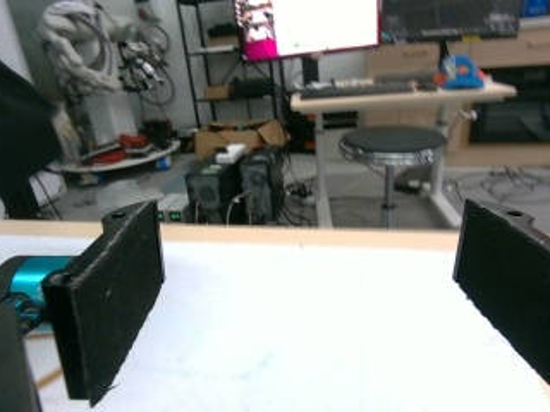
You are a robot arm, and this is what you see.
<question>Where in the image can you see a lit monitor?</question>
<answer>x=305, y=26</answer>
